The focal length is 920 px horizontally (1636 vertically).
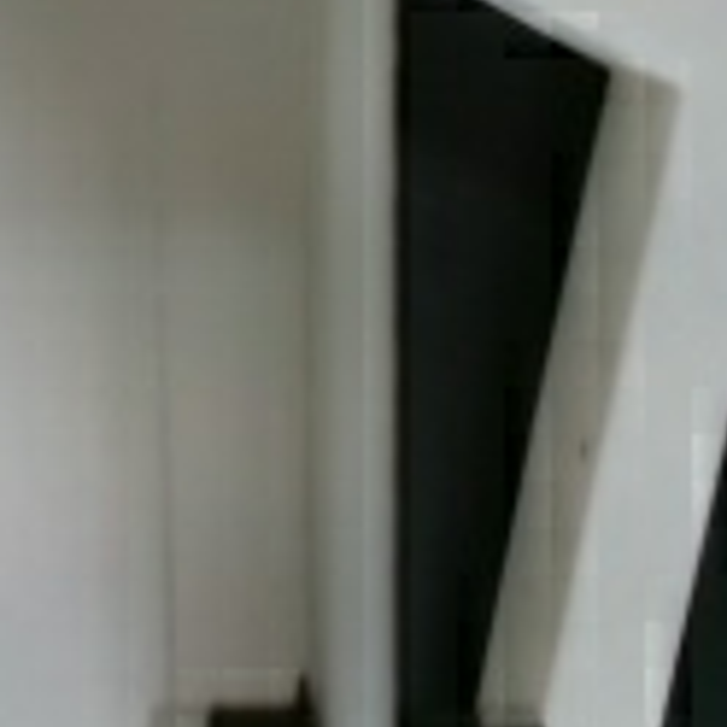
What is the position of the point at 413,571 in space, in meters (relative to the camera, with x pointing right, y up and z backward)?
(0.010, -0.024, -0.190)

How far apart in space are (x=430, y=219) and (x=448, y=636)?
4.9 centimetres

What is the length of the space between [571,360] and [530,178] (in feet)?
0.070

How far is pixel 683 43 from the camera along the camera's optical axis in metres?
0.155

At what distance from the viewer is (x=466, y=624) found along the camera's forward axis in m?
0.193

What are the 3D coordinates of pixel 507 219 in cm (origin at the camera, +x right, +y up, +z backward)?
(2.8, 1.6, -18.3)

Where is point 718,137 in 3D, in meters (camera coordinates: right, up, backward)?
(0.058, 0.021, -0.157)

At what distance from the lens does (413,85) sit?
0.178 metres

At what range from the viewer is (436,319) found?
0.603 feet

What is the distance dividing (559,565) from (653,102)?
0.048 m

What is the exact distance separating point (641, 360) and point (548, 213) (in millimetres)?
31

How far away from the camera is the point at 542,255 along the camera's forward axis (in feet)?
0.606

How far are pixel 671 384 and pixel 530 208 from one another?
0.115 ft

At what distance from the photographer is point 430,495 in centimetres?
18.9

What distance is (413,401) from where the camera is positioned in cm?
18.5

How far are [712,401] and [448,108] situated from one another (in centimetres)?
5.5

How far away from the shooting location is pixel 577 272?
0.182 metres

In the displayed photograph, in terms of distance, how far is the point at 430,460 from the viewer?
0.616ft
